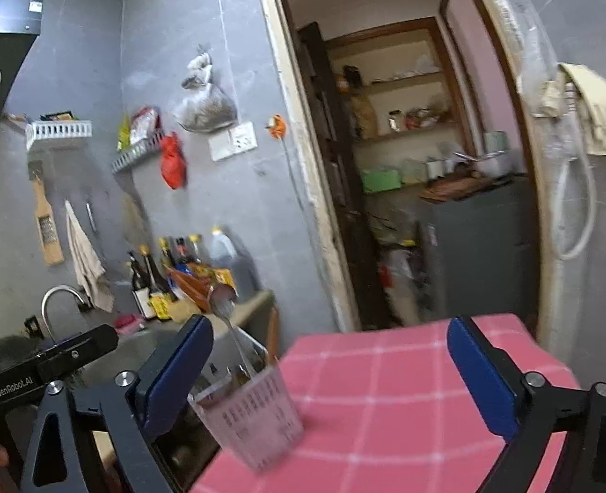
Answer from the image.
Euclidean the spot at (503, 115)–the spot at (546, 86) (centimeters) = 75
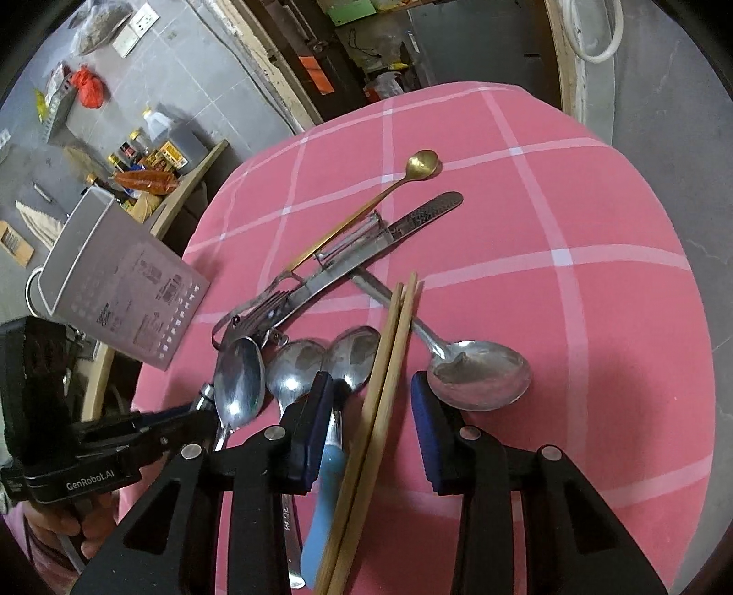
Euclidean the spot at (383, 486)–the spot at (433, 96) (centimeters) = 32
